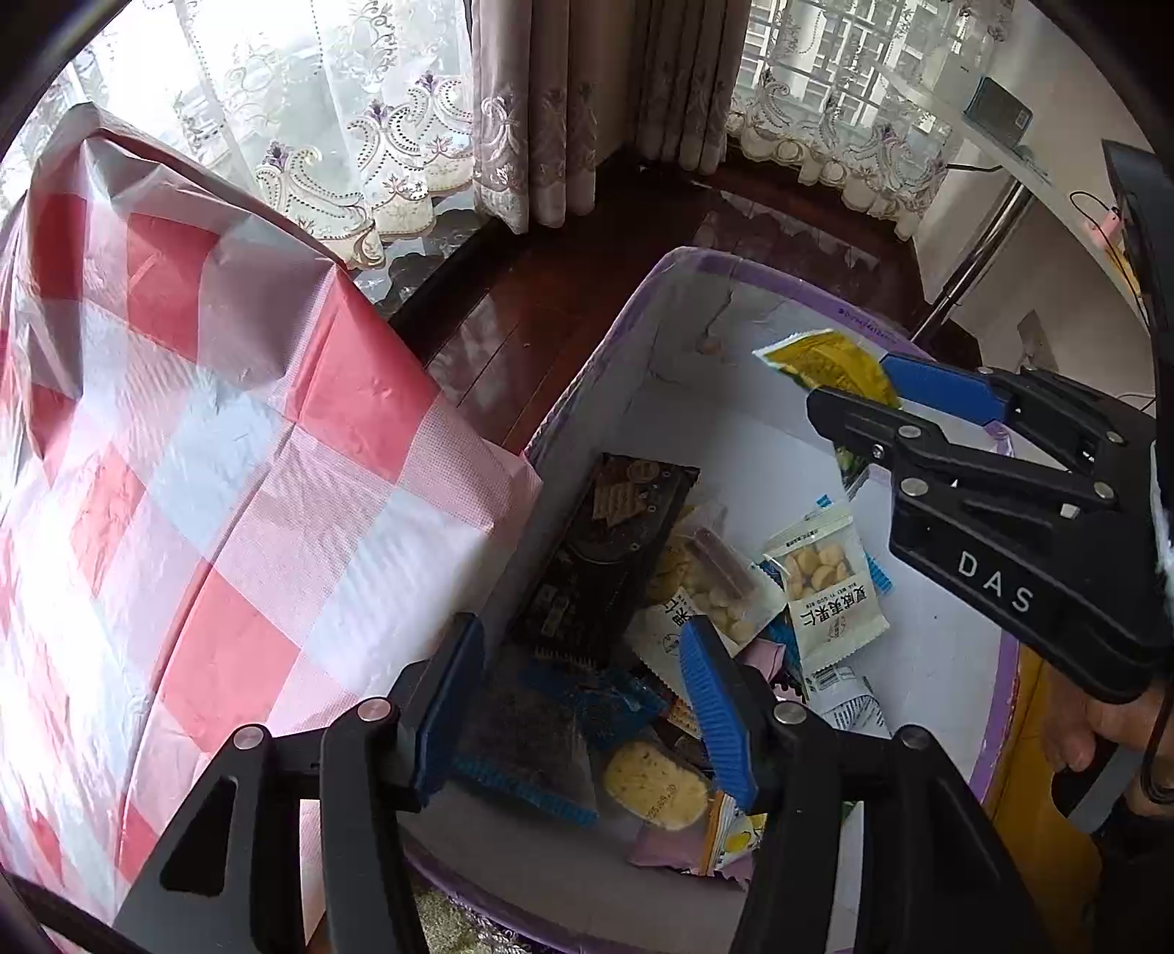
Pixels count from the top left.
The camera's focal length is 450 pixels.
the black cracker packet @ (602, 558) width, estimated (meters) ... 0.05
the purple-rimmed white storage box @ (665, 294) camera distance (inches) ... 9
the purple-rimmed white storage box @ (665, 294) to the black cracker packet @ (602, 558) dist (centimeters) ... 15
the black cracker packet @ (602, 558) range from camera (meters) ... 0.24
